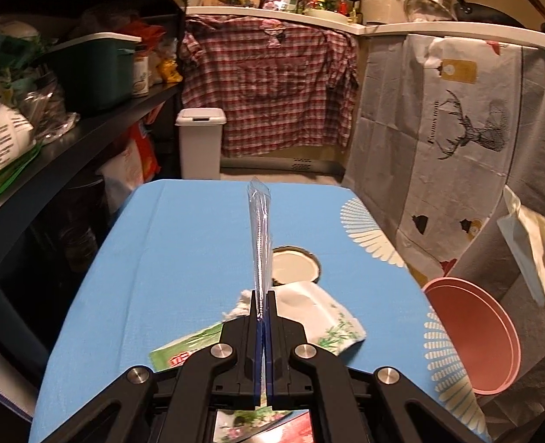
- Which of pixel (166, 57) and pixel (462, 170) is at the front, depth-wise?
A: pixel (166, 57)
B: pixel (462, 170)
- B
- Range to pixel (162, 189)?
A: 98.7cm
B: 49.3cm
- B
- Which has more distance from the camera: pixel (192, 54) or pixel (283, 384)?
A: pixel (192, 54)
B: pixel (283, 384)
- A
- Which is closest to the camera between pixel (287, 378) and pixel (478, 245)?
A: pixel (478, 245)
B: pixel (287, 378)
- B
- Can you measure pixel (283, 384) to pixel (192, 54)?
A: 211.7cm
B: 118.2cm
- B
